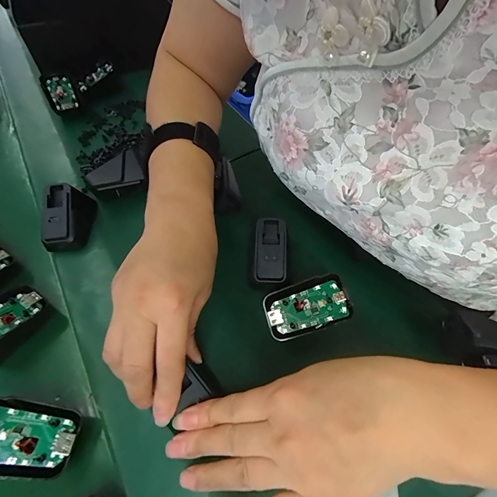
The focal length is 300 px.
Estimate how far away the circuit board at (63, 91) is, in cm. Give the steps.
Edge pixels: (55, 75), (69, 110)
Physical size ≈ 5.6 cm
Size in the image = √((69 - 55)² + (110 - 75)²) = 38 px
Depth = focal length · physical size / size in the image = 300 · 5.6 / 38 = 44.2 cm
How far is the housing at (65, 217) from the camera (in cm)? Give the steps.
Edge pixels: (67, 183), (67, 251)
Physical size ≈ 7.1 cm
Size in the image = 251 - 183 = 68 px
Depth = focal length · physical size / size in the image = 300 · 7.1 / 68 = 31.3 cm
